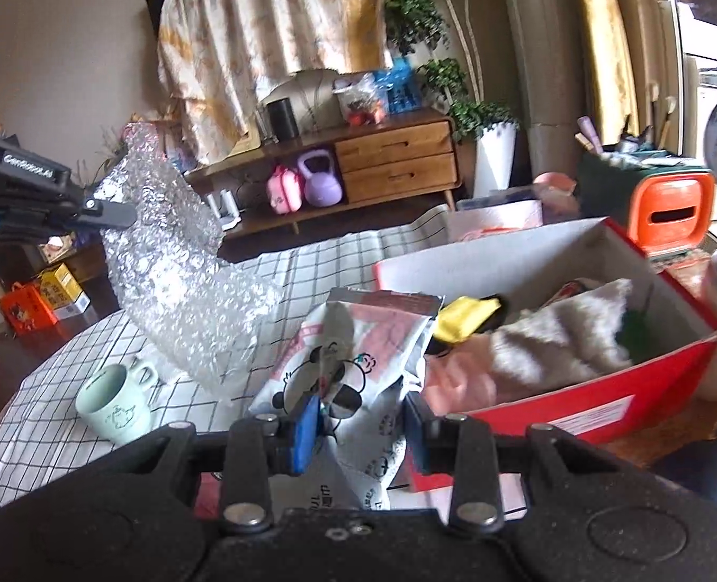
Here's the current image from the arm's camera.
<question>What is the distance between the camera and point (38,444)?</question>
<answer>16.7 inches</answer>
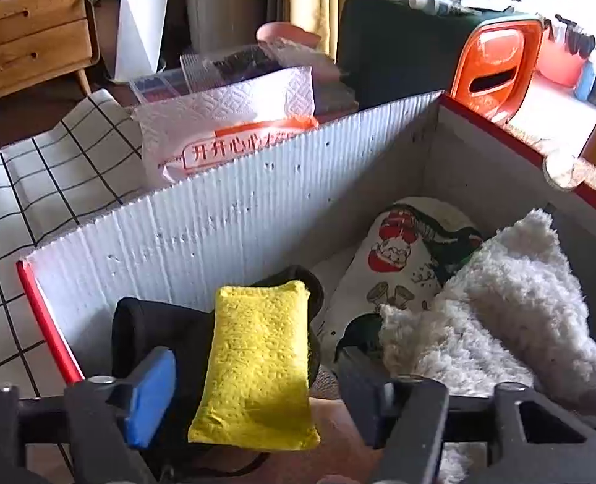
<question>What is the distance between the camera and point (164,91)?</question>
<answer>15.9 inches</answer>
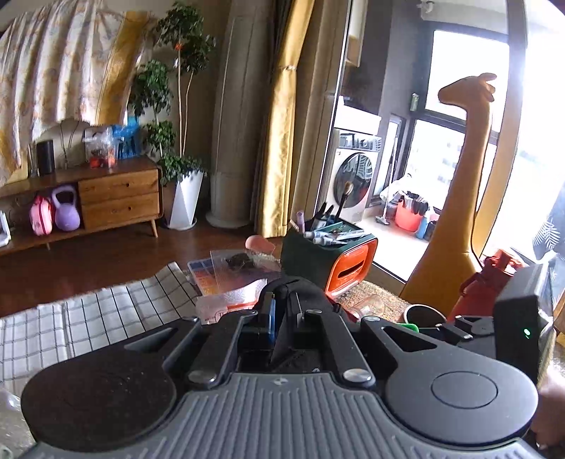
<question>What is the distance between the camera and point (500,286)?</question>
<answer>12.0 inches</answer>
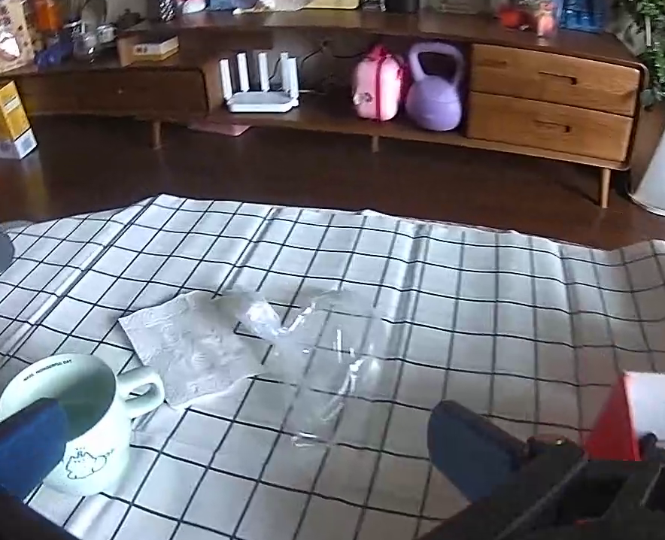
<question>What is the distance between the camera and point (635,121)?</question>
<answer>55.3 inches</answer>
